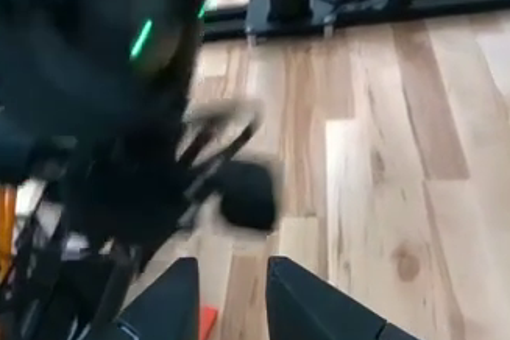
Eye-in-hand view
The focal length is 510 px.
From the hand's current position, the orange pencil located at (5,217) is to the left.
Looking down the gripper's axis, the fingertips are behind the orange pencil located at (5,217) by 28.8 cm.
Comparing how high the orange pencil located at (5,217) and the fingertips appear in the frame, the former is higher.
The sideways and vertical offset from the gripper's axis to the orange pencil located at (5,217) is 16.8 cm to the left and 10.3 cm down.
